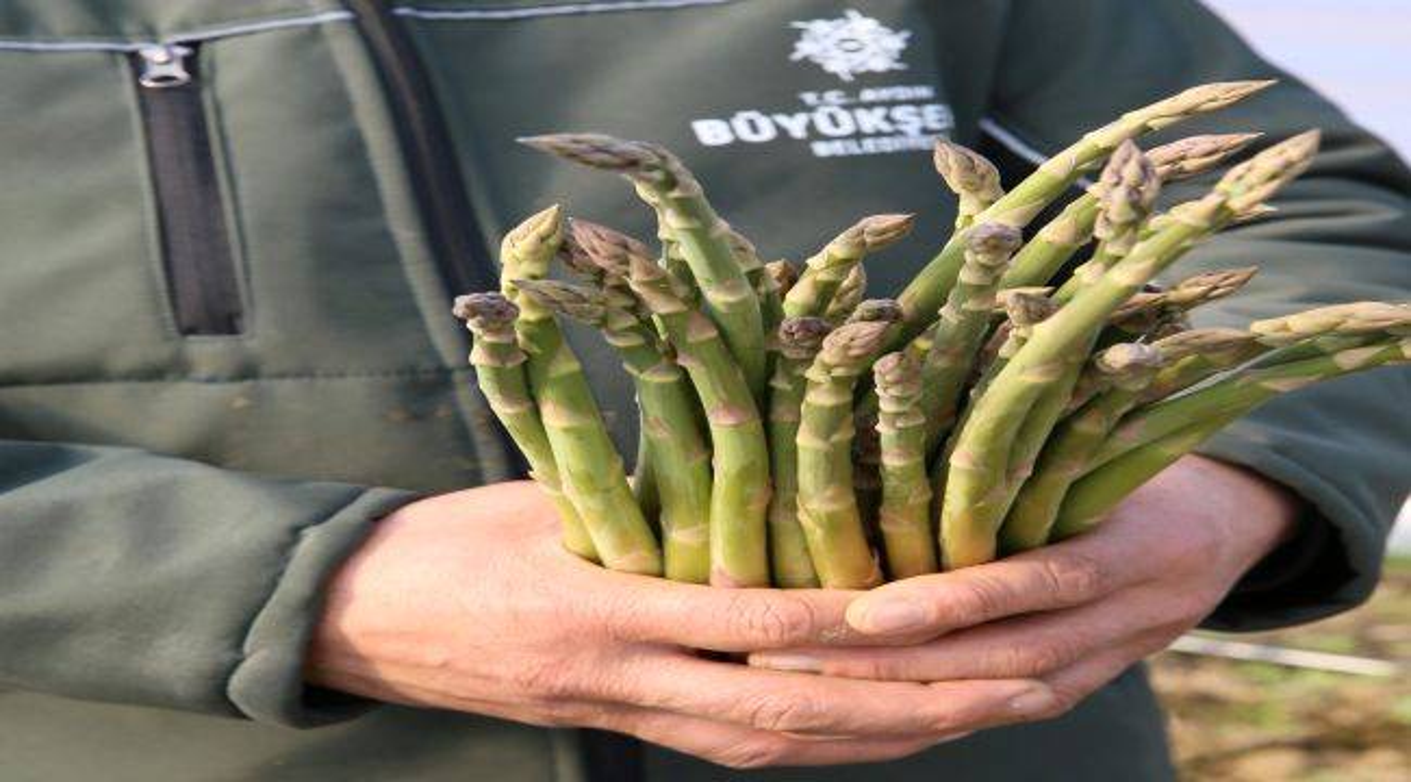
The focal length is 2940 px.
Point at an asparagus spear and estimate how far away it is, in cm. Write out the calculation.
Position in the image: (1077, 337)
Opposite edges: (943, 546), (1307, 133)
Apparent size = √((1307 - 943)² + (546 - 133)²) = 551 px
Actual size ≈ 16.1 cm
Depth = focal length × actual size / apparent size = 2940 × 16.1 / 551 = 85.9 cm
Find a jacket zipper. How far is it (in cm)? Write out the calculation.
Position in the image: (187, 194)
Opposite edges: (159, 44), (213, 335)
Apparent size = √((213 - 159)² + (335 - 44)²) = 296 px
Actual size ≈ 10.3 cm
Depth = focal length × actual size / apparent size = 2940 × 10.3 / 296 = 102.3 cm
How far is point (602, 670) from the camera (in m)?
0.914
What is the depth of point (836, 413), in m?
0.870
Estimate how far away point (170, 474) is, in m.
0.971
